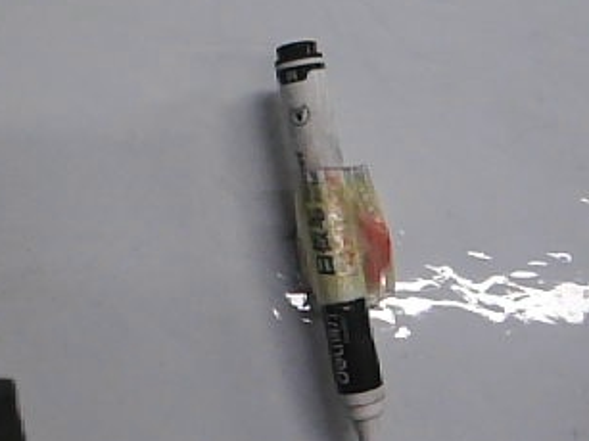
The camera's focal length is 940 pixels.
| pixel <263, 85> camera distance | 30.6 cm |
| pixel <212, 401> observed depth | 30.4 cm |
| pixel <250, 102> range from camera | 30.6 cm |
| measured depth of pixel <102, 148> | 30.2 cm |
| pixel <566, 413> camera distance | 31.3 cm |
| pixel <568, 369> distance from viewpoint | 31.3 cm |
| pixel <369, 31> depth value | 30.9 cm |
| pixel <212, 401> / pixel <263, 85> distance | 10.3 cm |
